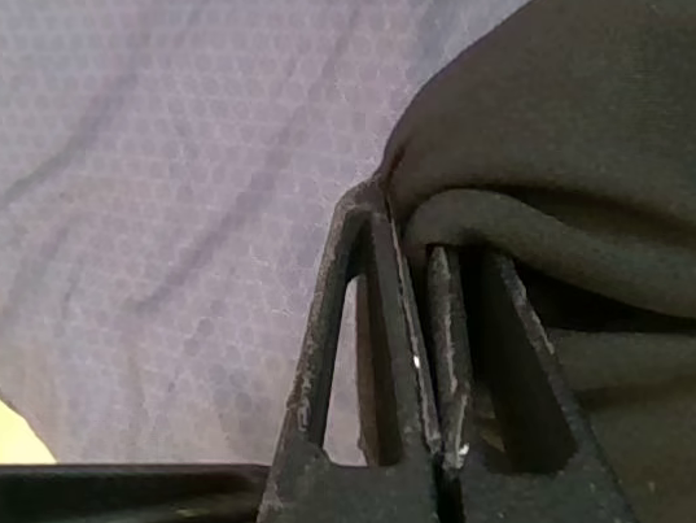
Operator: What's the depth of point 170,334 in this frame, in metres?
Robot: 0.284
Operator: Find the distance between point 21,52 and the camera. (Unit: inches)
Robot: 12.5
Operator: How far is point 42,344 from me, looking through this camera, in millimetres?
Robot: 323
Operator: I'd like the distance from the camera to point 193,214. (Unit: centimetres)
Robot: 27.6
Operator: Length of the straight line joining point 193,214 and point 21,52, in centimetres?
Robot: 10.9
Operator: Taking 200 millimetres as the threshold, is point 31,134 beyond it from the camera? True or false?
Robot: true
